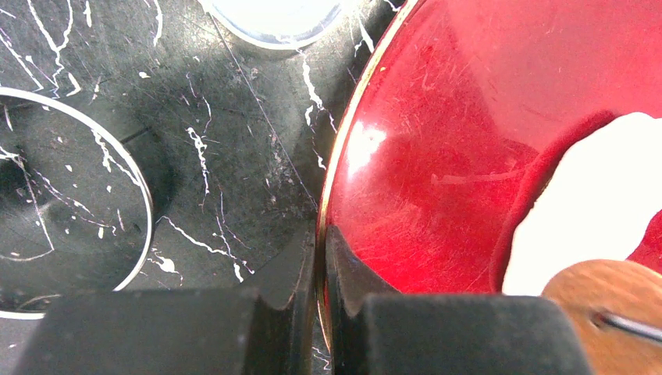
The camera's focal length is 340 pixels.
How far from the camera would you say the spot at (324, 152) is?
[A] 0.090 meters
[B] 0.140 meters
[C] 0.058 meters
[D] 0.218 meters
B

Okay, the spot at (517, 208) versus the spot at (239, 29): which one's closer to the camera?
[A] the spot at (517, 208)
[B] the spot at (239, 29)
B

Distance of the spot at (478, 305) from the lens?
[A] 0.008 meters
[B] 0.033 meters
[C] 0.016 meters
B

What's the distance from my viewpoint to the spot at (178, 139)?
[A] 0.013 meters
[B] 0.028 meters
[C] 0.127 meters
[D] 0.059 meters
C

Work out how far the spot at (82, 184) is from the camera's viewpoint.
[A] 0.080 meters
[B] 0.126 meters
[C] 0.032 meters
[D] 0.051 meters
B

